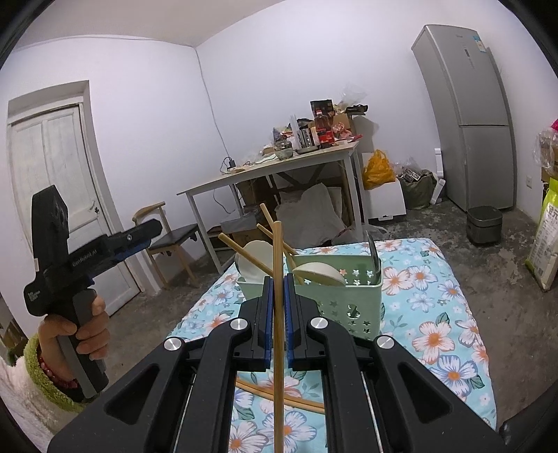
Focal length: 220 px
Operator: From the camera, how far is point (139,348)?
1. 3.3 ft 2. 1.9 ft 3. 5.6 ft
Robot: 1
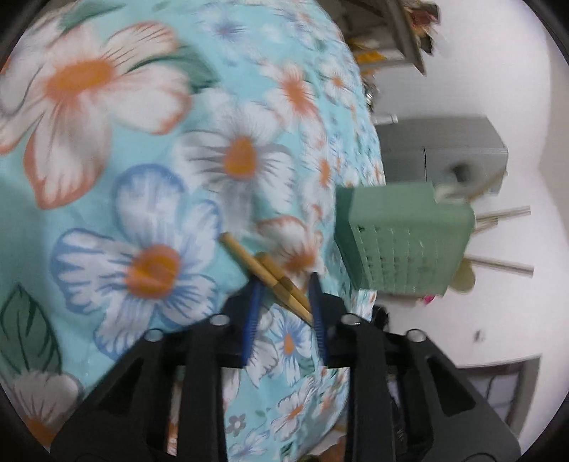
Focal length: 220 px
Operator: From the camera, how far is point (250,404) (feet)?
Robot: 0.3 ft
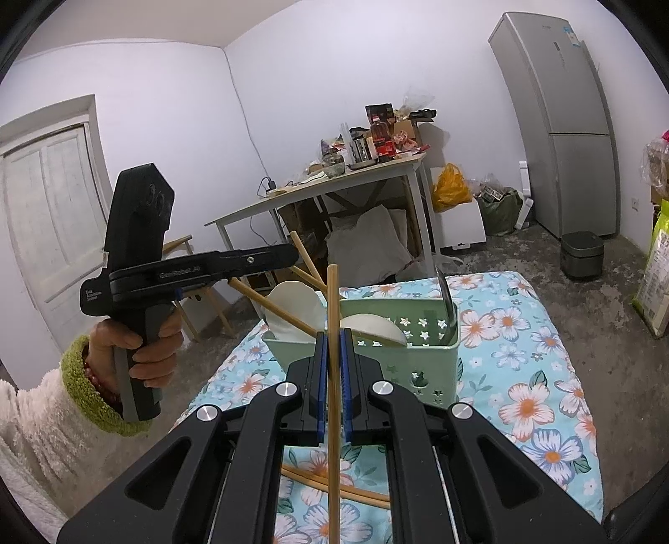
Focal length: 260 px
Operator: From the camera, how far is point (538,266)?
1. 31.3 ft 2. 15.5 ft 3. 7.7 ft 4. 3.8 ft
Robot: 4
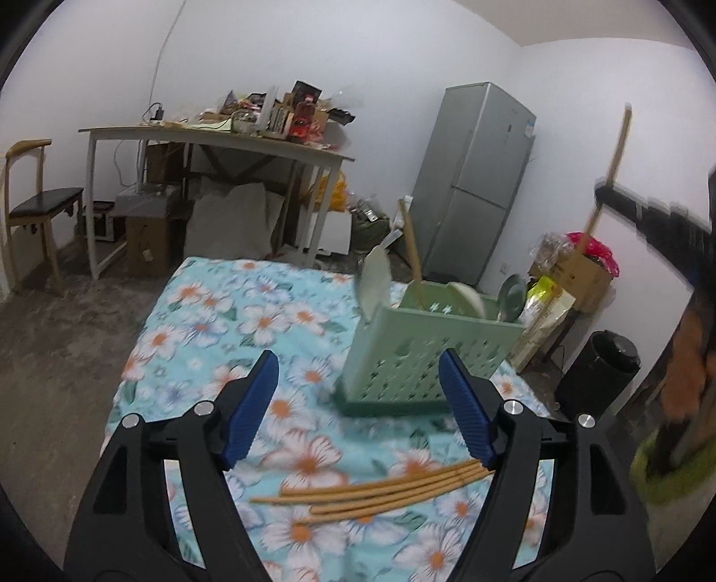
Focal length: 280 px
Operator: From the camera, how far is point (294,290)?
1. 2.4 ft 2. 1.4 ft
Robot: 2
